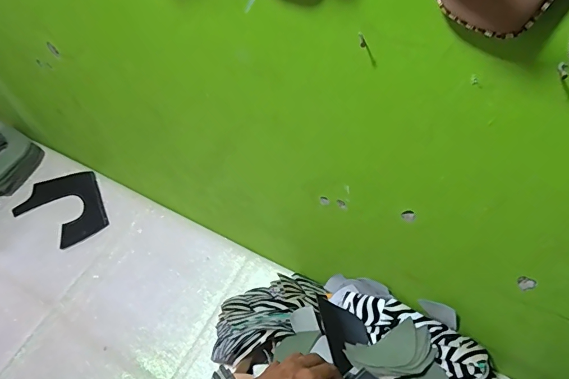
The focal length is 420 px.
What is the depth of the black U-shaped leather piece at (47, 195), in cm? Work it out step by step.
Edge pixels: (13, 215), (100, 190)
Physical size ~ 18.8 cm
Apparent size = sqrt((100 - 13)**2 + (215 - 190)**2) = 91 px
Distance from the camera = focal length * physical size / apparent size = 420 * 18.8 / 91 = 86.8 cm
